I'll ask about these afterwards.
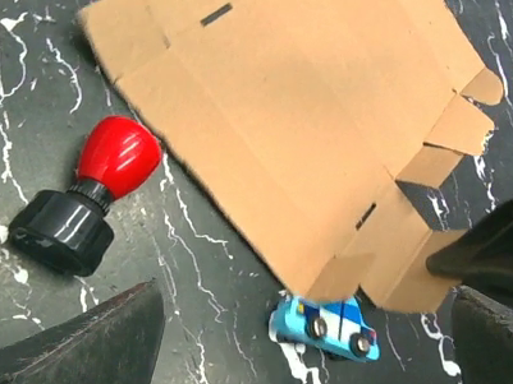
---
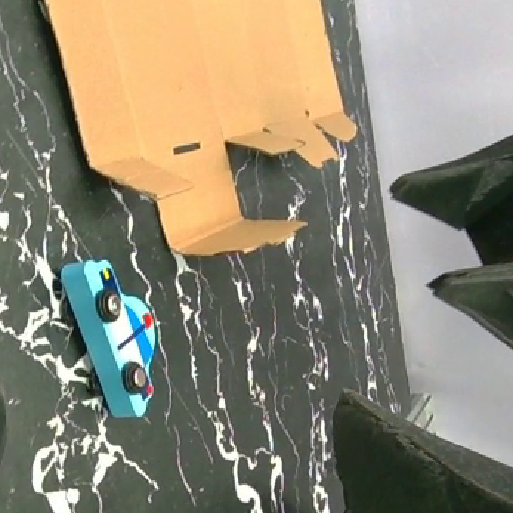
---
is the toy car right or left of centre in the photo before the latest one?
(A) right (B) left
(A)
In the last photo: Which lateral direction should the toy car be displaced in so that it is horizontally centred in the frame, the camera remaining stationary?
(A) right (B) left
(A)
